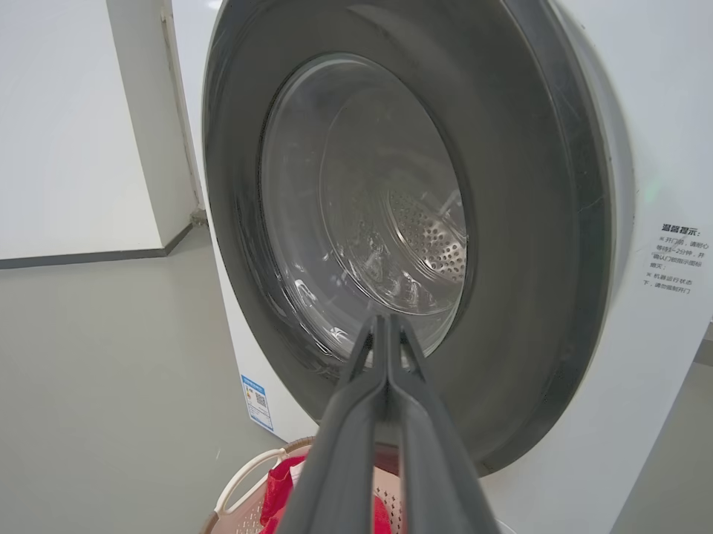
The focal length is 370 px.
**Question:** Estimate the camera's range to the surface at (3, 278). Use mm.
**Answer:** 1632 mm.

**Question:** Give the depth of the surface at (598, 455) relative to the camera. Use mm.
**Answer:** 307 mm.

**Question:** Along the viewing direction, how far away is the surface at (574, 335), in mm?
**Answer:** 188 mm.

